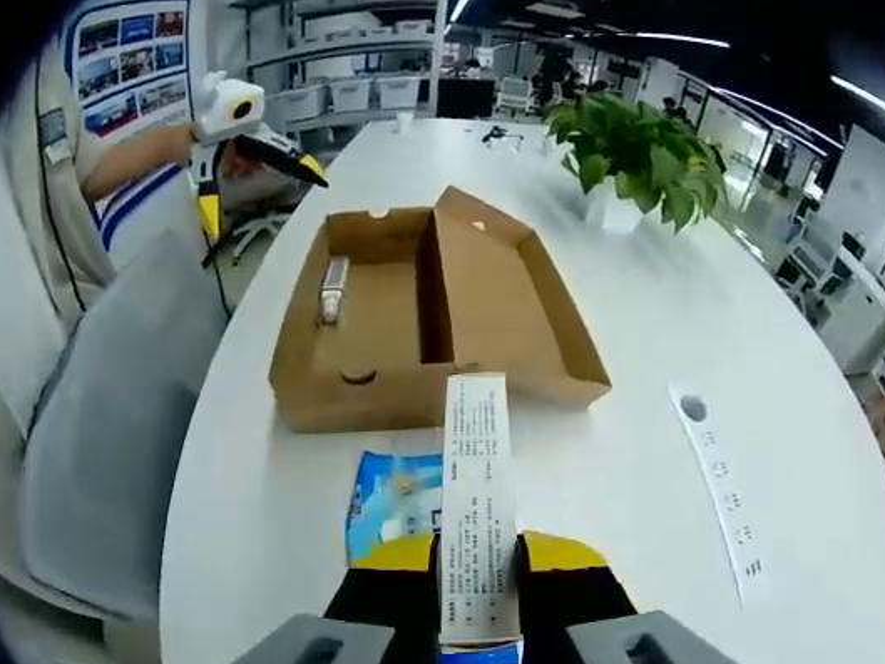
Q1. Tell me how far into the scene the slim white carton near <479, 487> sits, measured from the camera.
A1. 13.1 centimetres

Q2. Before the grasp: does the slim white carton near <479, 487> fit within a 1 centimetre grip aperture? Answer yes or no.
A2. No

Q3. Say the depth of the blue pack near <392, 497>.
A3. 24.9 centimetres

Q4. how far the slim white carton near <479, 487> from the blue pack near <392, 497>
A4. 14.3 centimetres

